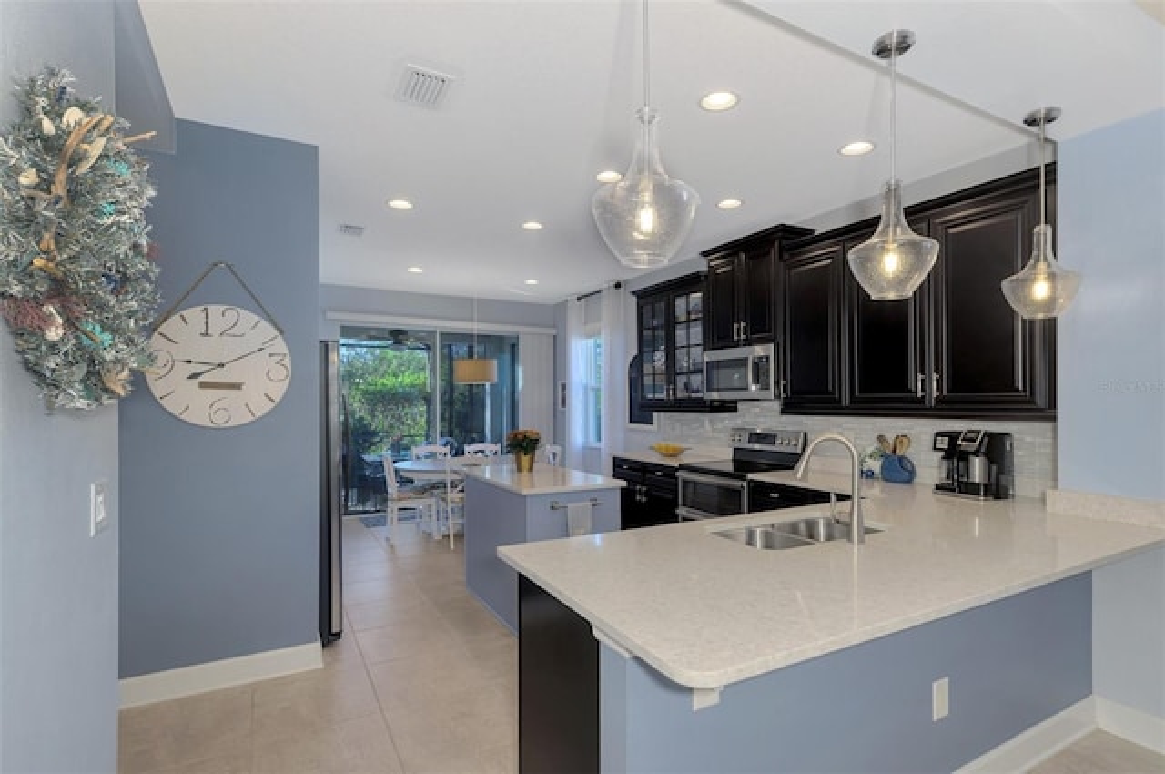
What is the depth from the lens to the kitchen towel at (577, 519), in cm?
343.4
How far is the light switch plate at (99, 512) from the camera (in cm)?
147.3
